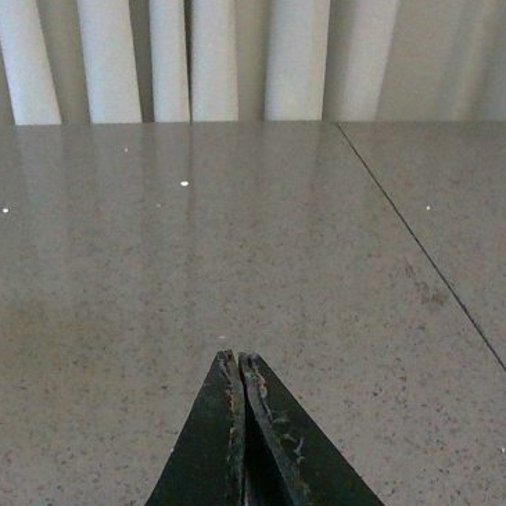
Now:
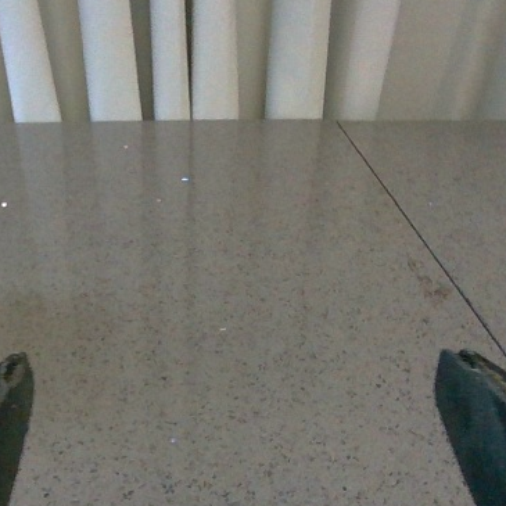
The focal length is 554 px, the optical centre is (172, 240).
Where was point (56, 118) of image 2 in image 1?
[56, 121]
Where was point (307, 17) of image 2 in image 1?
[306, 19]
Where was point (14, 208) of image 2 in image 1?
[15, 214]
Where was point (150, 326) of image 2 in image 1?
[151, 334]
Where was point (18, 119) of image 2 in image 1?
[19, 122]
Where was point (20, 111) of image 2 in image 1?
[20, 114]
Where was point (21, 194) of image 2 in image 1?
[22, 200]
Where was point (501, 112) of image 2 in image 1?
[500, 112]
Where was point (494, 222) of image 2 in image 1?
[491, 226]
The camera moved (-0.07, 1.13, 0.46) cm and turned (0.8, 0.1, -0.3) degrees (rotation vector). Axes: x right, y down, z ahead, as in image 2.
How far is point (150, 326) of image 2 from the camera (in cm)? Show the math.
In image 1: (151, 334)
Lens distortion: small
Corrected for the turn = (151, 334) rotated by (-0.8, -0.1, 0.3) degrees = (149, 342)
Shift in y = 342 − 326 = 16 px
Pixels from centre = 342 − 240 = 102 px
Depth = (focal length × move down − pixels from centre × move ahead) ÷ shift = (554 × 1.13 − 102 × 0.46) ÷ 16 = (626.02 − 46.92) ÷ 16 = 579.1 ÷ 16 = 36.2 cm
